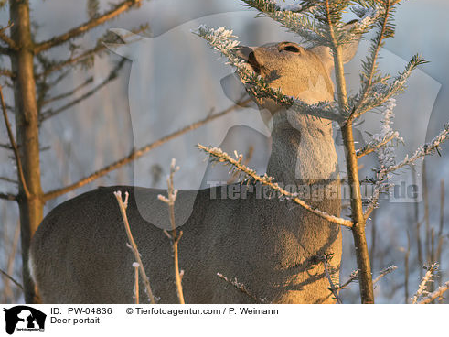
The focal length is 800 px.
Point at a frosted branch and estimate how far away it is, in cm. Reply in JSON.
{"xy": [270, 183], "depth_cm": 149.7}
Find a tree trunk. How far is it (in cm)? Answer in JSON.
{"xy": [354, 191], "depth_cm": 151.2}
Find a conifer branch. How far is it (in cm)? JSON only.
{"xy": [121, 8], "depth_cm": 220.5}
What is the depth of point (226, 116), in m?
2.032
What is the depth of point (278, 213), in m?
1.680
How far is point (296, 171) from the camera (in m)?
1.666
